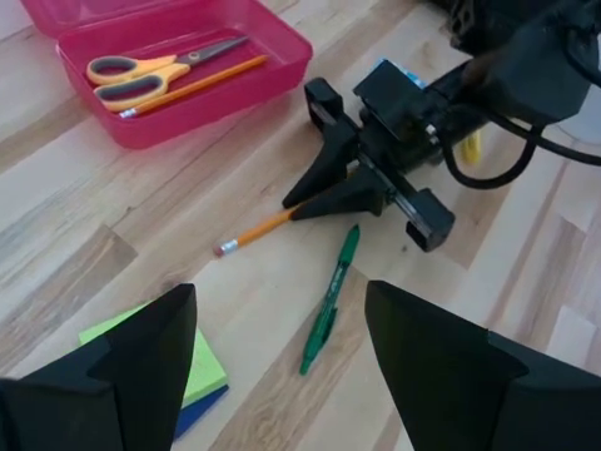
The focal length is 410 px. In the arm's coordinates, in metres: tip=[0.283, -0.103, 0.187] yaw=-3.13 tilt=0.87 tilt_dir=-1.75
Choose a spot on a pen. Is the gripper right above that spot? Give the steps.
Pen: at (322, 326)
Going straight down, the gripper lands at: (193, 393)
Offset right in the picture ≈ 0.098 m
Offset up in the picture ≈ 0.051 m
Picture right, in the arm's axes = (cos(yaw), sin(yaw)) = (cos(-3.13), sin(-3.13)) = (-1.000, -0.012)
Picture up, in the arm's axes = (-sin(yaw), cos(yaw)) = (0.012, -1.000)
Move = offset right × picture right + offset up × picture up = 0.098 × (-1.000, -0.012) + 0.051 × (0.012, -1.000) = (-0.097, -0.052) m
New position = tip + move = (0.283, -0.103) + (-0.097, -0.052) = (0.186, -0.155) m
Distance to move = √((-0.097)² + (-0.052)²) = 0.110 m
Lined up (within 0.02 m)? 0.110 ≥ 0.02, so no
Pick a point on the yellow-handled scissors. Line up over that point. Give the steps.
Yellow-handled scissors: at (125, 75)
Going straight down, the gripper lands at: (193, 393)
Offset right in the picture ≈ -0.085 m
Offset up in the picture ≈ 0.284 m
Picture right, in the arm's axes = (cos(yaw), sin(yaw)) = (cos(-3.13), sin(-3.13)) = (-1.000, -0.012)
Picture up, in the arm's axes = (-sin(yaw), cos(yaw)) = (0.012, -1.000)
Move = offset right × picture right + offset up × picture up = -0.085 × (-1.000, -0.012) + 0.284 × (0.012, -1.000) = (0.088, -0.283) m
New position = tip + move = (0.283, -0.103) + (0.088, -0.283) = (0.371, -0.386) m
Distance to move = √(0.088² + (-0.283)²) = 0.296 m
Already lined up (within 0.02 m)? 0.296 ≥ 0.02, so no
